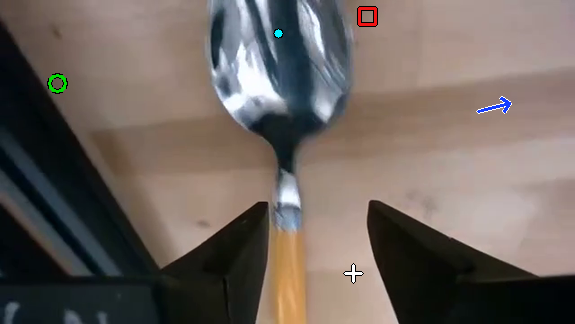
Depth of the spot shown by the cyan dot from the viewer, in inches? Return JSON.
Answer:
{"answer_in": 3.2}
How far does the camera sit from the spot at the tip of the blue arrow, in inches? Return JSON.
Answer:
{"answer_in": 4.0}
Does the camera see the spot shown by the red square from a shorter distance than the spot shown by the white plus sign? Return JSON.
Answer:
{"answer": true}
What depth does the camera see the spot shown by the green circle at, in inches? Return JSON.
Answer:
{"answer_in": 3.9}
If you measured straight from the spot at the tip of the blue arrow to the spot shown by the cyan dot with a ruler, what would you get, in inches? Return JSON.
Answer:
{"answer_in": 3.3}
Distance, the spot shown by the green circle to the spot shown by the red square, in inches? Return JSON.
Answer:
{"answer_in": 4.1}
